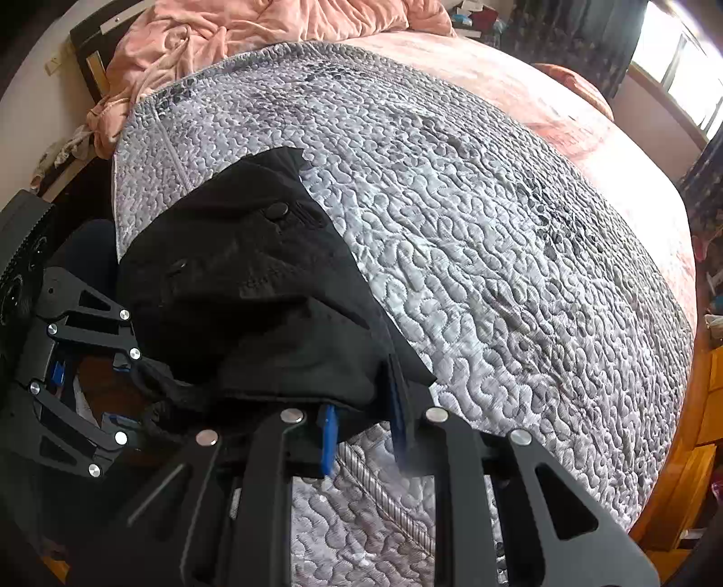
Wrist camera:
If I'm looking through this camera, how far away is the surface at [412, 522] in centimetres? Leave out the unit. 19.4
How much farther from the camera is the surface at [532, 371] than the surface at [180, 350] in centimetres? Leave out the unit. 10.6
how far the surface at [204, 298] from the surface at [180, 316]
Use centimetres. Leave out the unit. 2.5
Is the surface at [180, 316] nearer to the camera than the surface at [309, 532], or the other way round? surface at [180, 316]
How far is the surface at [204, 298] from me, looking through this camera in centimetres? Leave out the unit. 13.9
Give me the direct distance from the surface at [412, 522] to the surface at [309, 532]. Use centimetres. Leave out the unit. 10.0
I'd like to know the distance between the surface at [532, 371] and the surface at [180, 350]. Use centimetres. Leave out the unit. 31.5
